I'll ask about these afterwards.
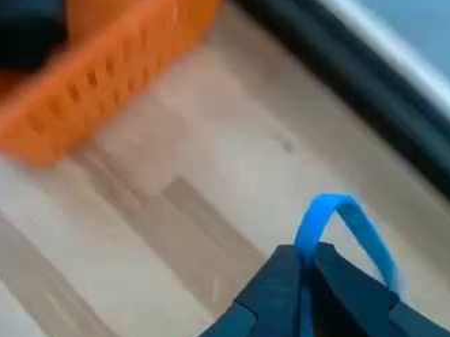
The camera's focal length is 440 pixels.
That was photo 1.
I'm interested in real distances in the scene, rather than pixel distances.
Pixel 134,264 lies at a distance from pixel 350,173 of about 0.091 metres.
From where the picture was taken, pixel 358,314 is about 0.067 metres away.
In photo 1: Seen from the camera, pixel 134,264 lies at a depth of 0.161 metres.
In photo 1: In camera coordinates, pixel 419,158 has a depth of 0.170 metres.
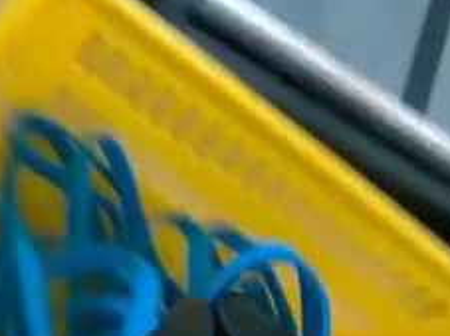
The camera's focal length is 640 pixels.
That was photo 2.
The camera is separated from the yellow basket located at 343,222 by 0.167 metres.
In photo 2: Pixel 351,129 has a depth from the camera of 0.217 metres.
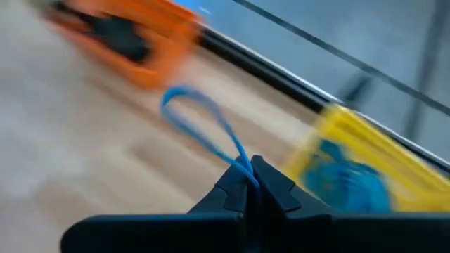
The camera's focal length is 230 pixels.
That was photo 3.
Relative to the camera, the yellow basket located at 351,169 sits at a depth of 0.252 metres.
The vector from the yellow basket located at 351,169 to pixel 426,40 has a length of 2.031 metres.
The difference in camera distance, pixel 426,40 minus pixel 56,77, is 1.374 metres.
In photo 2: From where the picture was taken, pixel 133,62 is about 0.152 metres away.
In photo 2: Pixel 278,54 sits 0.210 metres from the camera.
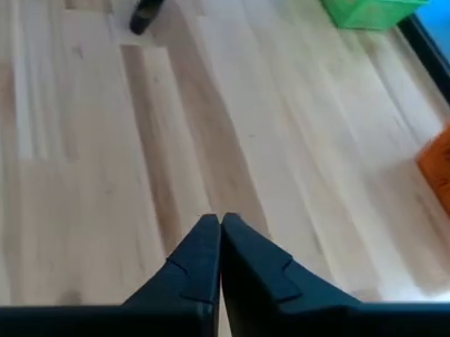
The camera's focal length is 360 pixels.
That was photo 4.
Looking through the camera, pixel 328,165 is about 0.348 metres away.
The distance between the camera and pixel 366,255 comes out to 0.315 metres.
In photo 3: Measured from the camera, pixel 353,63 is 1.409 metres away.
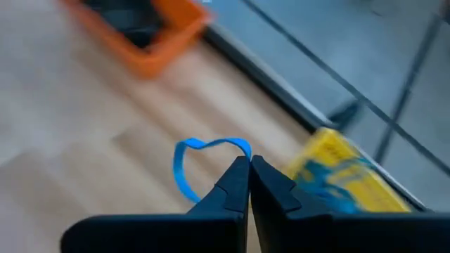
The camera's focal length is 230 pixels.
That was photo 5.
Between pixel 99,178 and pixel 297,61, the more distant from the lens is pixel 297,61.
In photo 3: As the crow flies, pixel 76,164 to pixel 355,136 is 0.308 metres.
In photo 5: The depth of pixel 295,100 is 0.317 metres.
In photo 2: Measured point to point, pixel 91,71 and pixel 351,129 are 0.095 metres apart.
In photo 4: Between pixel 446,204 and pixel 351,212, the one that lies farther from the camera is pixel 446,204.
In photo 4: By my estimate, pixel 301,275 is 0.069 metres from the camera.
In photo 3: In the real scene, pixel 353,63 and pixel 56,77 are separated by 1.534 metres, point to point.
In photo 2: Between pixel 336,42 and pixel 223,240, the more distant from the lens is pixel 336,42.
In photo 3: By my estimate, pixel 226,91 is 0.309 metres from the camera.
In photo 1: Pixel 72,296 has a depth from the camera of 0.157 metres.
